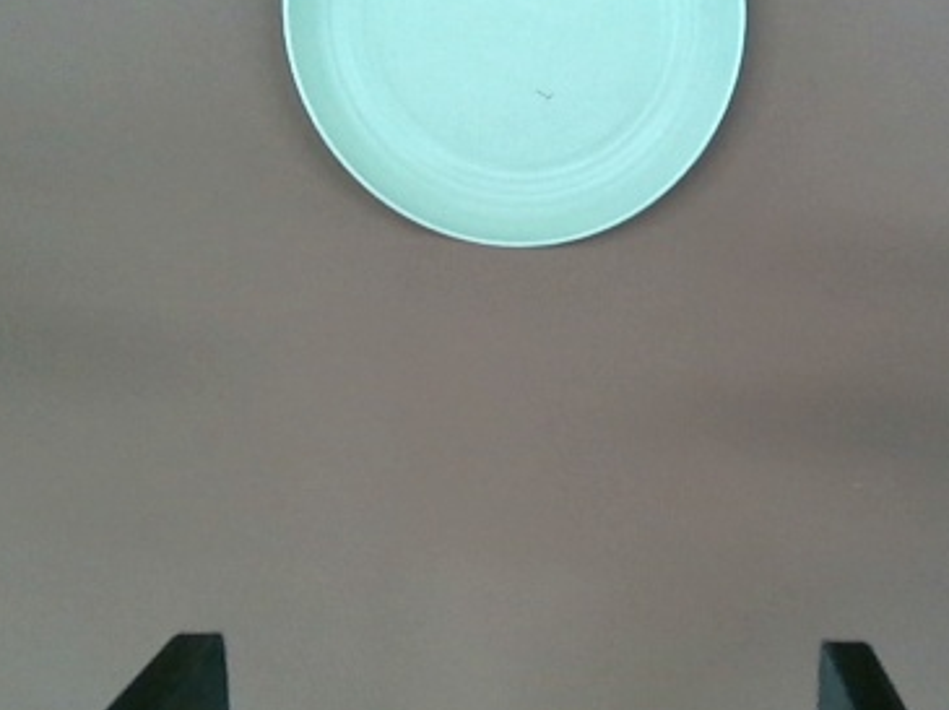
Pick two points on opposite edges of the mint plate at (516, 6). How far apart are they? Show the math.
True size ≈ 22.7 cm
Edges: (282, 9), (744, 9)
Size in pixels = 744 - 282 = 462 px
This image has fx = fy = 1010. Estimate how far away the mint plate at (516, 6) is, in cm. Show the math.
Depth = focal length * true size / size in pixels = 1010 * 22.7 / 462 = 49.6 cm
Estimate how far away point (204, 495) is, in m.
0.59
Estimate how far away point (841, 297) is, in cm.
56.1
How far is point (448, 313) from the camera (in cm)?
56.0
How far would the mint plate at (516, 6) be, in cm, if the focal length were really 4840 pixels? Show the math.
Depth = focal length * true size / size in pixels = 4840 * 22.7 / 462 = 237.8 cm
